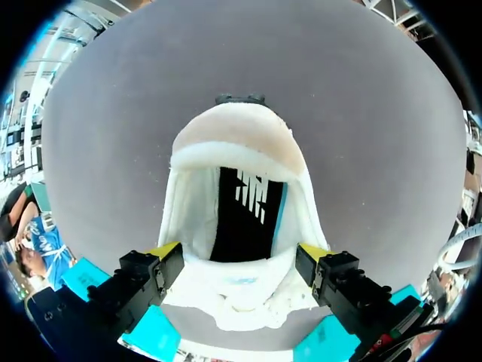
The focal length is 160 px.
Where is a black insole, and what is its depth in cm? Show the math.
Pixel: (245, 219)
Endpoints: (218, 214), (276, 220)
Size in pixels = sqrt((276 - 218)**2 + (220 - 214)**2) = 58 px
True size ~ 4.8 cm
Distance = focal length * true size / size in pixels = 160 * 4.8 / 58 = 13.2 cm
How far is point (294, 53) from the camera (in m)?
0.124
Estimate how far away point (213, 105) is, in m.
0.153
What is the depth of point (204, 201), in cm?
11.9
